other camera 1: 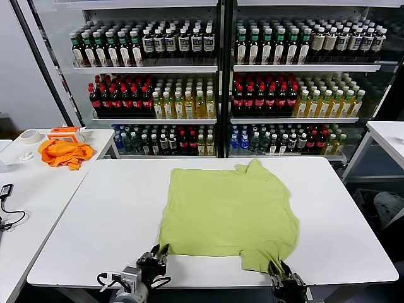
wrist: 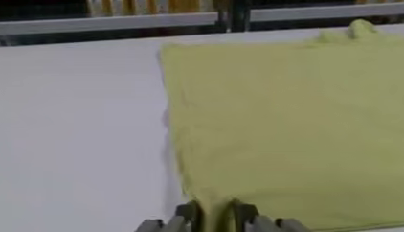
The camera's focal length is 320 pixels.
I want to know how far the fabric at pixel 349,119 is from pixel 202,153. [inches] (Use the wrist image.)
6.8

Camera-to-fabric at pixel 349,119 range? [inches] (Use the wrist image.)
13.6

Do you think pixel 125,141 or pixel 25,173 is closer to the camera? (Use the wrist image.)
pixel 25,173

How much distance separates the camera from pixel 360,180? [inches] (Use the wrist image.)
10.1

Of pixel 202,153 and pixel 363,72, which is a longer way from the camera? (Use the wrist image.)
pixel 363,72

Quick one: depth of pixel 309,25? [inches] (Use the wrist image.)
53.2

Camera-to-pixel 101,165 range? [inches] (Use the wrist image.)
11.1

